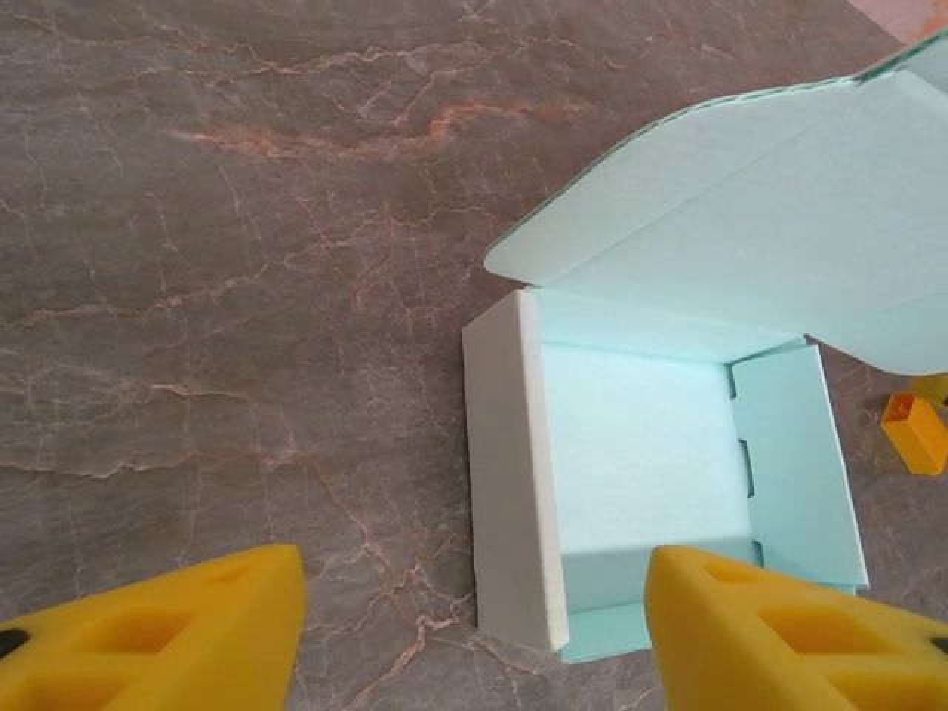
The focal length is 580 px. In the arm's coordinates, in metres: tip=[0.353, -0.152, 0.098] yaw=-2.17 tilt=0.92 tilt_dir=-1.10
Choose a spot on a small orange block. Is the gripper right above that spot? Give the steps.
Small orange block: at (913, 428)
Spot straight below the gripper: (313, 563)
Gap right in the picture ≈ 0.335 m
Gap up in the picture ≈ 0.066 m
Picture right, in the arm's axes = (cos(yaw), sin(yaw)) = (cos(-2.17), sin(-2.17)) = (-0.564, -0.826)
Picture up, in the arm's axes = (-sin(yaw), cos(yaw)) = (0.826, -0.564)
Move = gap right * picture right + gap up * picture up = 0.335 * (-0.564, -0.826) + 0.066 * (0.826, -0.564) = (-0.134, -0.314) m
Goal = tip + move = (0.353, -0.152) + (-0.134, -0.314) = (0.219, -0.466) m
Distance to move = sqrt((-0.134)^2 + (-0.314)^2) = 0.341 m
Lined up (within 0.02 m)? 0.341 >= 0.02, so no
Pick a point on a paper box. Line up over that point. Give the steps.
Paper box: at (649, 411)
Spot straight below the gripper: (313, 563)
Gap right in the picture ≈ 0.138 m
Gap up in the picture ≈ 0.058 m
Picture right, in the arm's axes = (cos(yaw), sin(yaw)) = (cos(-2.17), sin(-2.17)) = (-0.564, -0.826)
Picture up, in the arm's axes = (-sin(yaw), cos(yaw)) = (0.826, -0.564)
Move = gap right * picture right + gap up * picture up = 0.138 * (-0.564, -0.826) + 0.058 * (0.826, -0.564) = (-0.030, -0.147) m
Goal = tip + move = (0.353, -0.152) + (-0.030, -0.147) = (0.323, -0.299) m
Distance to move = sqrt((-0.030)^2 + (-0.147)^2) = 0.150 m
Lined up to begin with (within 0.02 m)? 0.150 >= 0.02, so no
